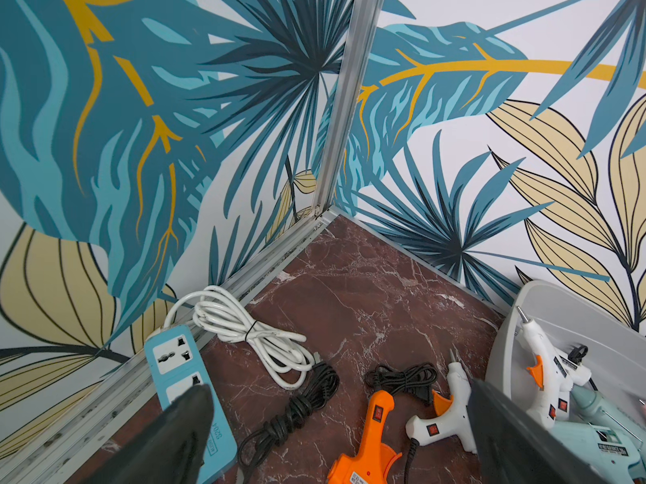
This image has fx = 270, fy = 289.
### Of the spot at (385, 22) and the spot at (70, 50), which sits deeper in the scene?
The spot at (385, 22)

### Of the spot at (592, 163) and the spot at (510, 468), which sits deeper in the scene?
The spot at (592, 163)

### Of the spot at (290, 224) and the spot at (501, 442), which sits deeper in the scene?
The spot at (290, 224)

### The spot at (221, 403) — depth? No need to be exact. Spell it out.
Thirty-three centimetres

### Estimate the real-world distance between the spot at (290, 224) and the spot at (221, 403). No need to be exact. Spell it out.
Thirty-six centimetres

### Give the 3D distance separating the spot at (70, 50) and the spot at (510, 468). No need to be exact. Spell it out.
Thirty centimetres

